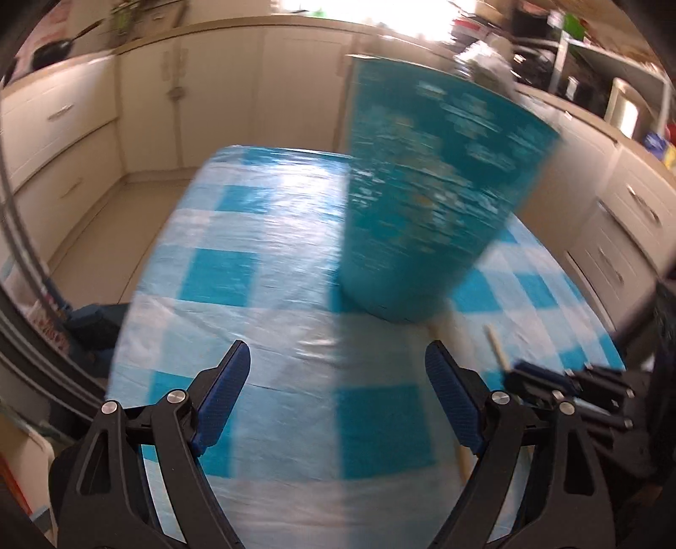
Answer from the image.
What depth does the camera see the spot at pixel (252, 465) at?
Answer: 3.9 inches
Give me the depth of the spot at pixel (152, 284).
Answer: 6.4 inches
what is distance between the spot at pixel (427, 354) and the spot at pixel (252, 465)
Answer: 4.1 inches
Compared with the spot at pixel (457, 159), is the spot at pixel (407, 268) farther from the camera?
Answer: yep
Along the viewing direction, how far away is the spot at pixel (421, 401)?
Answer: 5.5 inches
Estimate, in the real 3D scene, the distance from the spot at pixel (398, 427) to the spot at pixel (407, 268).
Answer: 3.6 inches
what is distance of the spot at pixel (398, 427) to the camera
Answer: 5.0 inches
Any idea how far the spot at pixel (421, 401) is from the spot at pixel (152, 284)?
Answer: 8.1 inches
